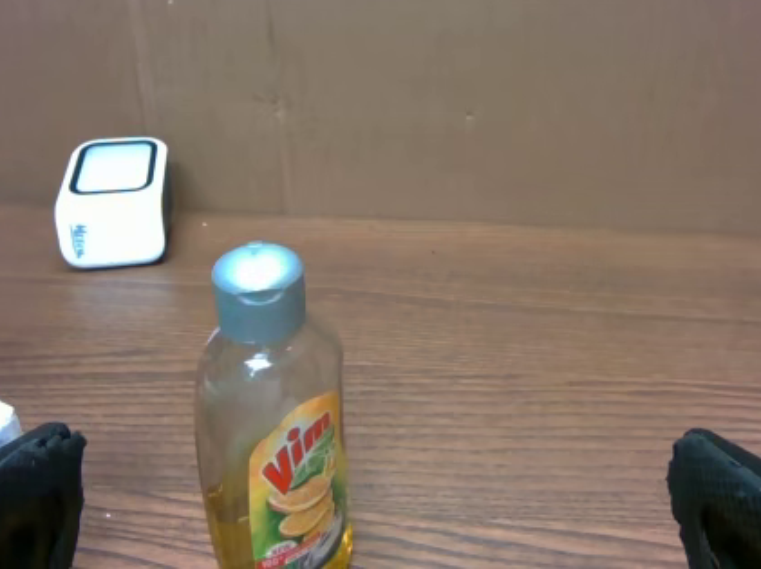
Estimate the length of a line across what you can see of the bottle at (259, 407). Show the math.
True span ≈ 5.3 cm
Endpoints: (196, 411), (340, 402)
Span in pixels = √((340 - 196)² + (411 - 402)²) = 144 px
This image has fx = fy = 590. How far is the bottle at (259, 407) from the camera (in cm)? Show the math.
Depth = focal length × true span / span in pixels = 590 × 5.3 / 144 = 21.7 cm
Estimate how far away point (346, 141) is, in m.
0.605
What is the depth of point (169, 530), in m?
0.288
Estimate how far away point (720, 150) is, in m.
0.564
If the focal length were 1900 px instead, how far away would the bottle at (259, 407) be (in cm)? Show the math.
Depth = focal length × true span / span in pixels = 1900 × 5.3 / 144 = 69.9 cm
